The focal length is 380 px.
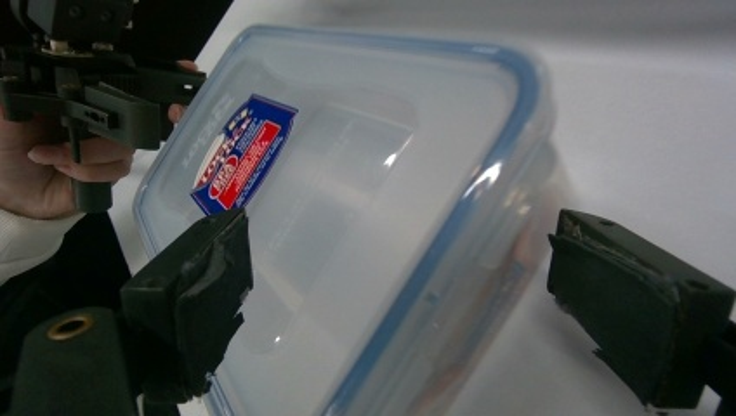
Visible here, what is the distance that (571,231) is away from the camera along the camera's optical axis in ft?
0.288

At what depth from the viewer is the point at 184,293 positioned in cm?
6.7

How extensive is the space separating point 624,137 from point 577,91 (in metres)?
0.028

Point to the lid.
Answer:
[365,215]

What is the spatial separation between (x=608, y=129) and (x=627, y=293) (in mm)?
83

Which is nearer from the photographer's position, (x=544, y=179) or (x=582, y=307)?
(x=582, y=307)

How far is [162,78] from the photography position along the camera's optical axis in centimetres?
24.8

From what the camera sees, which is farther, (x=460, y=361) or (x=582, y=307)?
(x=460, y=361)

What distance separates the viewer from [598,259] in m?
0.079

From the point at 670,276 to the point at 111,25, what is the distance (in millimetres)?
316

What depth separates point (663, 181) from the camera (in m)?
0.117

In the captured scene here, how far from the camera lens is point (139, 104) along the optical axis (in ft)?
0.579

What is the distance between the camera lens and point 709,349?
0.209 feet

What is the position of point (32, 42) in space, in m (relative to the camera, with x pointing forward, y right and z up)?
(0.226, -0.202, 0.100)

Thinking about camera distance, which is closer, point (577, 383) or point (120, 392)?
point (120, 392)

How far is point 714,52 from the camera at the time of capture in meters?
0.122

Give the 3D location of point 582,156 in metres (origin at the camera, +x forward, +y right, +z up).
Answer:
(0.135, 0.077, 0.018)

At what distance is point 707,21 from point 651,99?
1.20 inches
